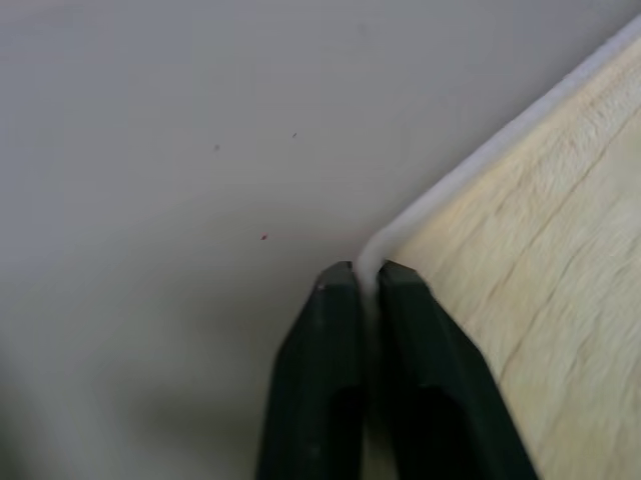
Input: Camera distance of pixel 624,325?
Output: 96 millimeters
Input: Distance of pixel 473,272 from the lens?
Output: 100 millimeters
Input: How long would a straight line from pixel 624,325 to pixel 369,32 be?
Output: 120 millimeters
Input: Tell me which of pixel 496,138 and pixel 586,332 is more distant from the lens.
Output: pixel 496,138
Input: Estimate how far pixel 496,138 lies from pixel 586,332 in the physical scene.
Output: 58 millimeters
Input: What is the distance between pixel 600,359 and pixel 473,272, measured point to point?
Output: 35 millimeters
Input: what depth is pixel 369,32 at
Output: 140 millimeters
